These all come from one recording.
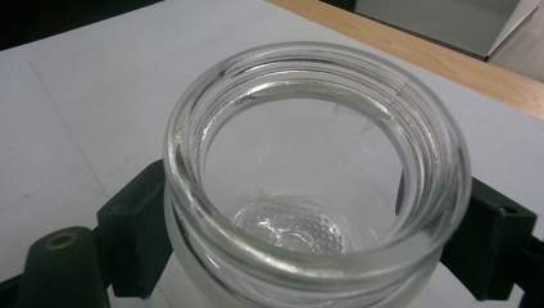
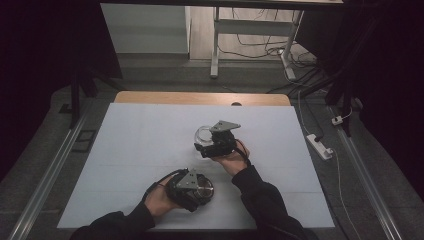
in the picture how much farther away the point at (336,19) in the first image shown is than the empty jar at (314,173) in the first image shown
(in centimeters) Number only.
19.4
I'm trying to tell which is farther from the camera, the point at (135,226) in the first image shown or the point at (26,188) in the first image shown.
point at (26,188) in the first image shown
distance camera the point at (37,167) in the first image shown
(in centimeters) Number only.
21.0
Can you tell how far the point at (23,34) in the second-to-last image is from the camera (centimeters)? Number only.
35.5
